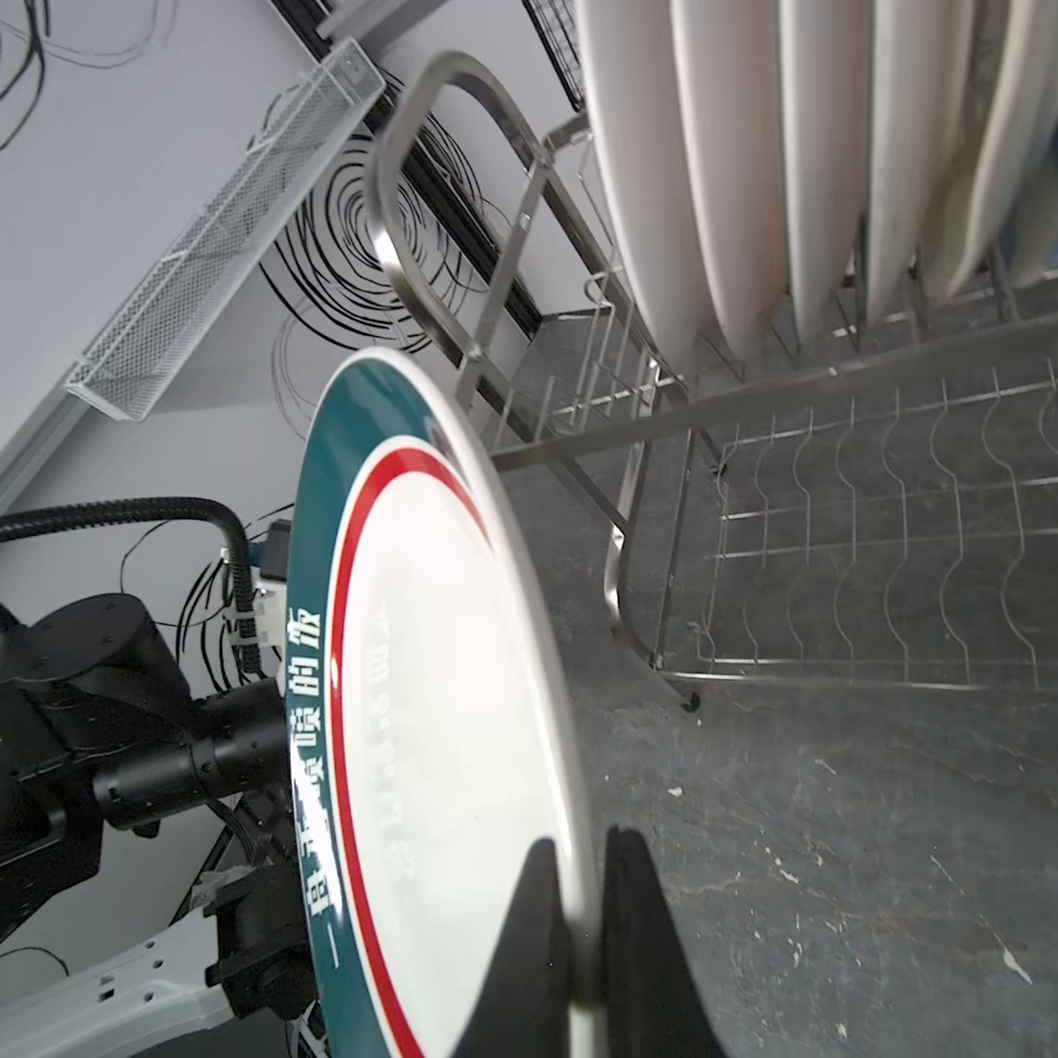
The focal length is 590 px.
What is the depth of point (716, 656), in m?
0.510
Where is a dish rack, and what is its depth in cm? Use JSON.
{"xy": [911, 504], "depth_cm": 48.4}
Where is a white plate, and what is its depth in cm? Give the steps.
Pixel: (746, 226)
Endpoints: (691, 182), (780, 178)
Size in the image = √((780 − 691)² + (182 − 178)²) = 89 px
Real size ≈ 2.6 cm
Distance from the camera = focal length × real size / size in the image = 590 × 2.6 / 89 = 17.2 cm
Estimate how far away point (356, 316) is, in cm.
78.9
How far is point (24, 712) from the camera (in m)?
0.279
